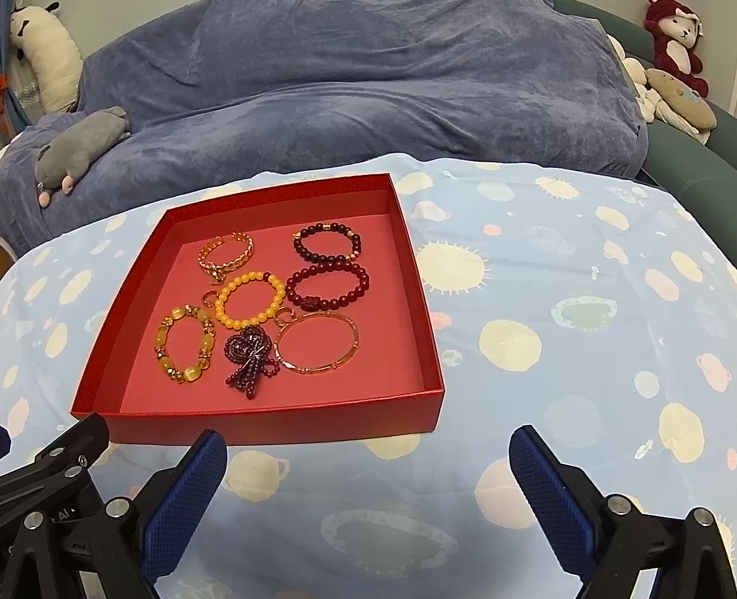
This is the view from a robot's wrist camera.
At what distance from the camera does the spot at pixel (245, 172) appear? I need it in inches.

Roughly 31.8 inches from the viewpoint.

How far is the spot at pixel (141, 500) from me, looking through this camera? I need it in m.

0.058 metres, roughly.

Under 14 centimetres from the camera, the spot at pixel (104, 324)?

No.

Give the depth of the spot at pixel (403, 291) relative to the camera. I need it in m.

0.278 metres or so.

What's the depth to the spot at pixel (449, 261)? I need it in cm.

30.2 centimetres.

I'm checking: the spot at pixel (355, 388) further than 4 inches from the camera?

Yes.

